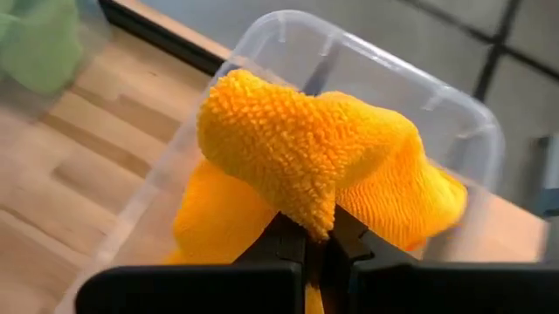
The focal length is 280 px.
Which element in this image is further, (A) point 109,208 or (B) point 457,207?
(A) point 109,208

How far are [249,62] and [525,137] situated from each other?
1746 mm

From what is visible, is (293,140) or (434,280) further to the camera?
(293,140)

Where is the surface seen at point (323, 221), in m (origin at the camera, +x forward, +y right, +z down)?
(0.078, 0.011, 0.018)

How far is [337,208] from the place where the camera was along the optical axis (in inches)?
3.52

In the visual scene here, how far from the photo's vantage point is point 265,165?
0.280 feet

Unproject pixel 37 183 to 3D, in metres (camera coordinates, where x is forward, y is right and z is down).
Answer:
(0.287, -0.254, 0.027)

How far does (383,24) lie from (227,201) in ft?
5.441

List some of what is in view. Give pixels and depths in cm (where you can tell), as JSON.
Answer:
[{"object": "bright orange microfibre towel", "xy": [305, 166], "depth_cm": 8.3}, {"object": "narrower clear plastic basket", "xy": [288, 25]}]

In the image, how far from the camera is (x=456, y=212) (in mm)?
119

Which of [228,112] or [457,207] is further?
[457,207]

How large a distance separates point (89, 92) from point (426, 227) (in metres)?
0.360

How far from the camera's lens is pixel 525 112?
145.9cm

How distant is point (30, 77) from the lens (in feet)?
0.905

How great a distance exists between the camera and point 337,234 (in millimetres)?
72

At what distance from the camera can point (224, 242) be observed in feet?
0.367

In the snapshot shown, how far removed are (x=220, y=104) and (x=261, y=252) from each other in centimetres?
4.6

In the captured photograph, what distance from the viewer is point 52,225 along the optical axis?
0.915ft
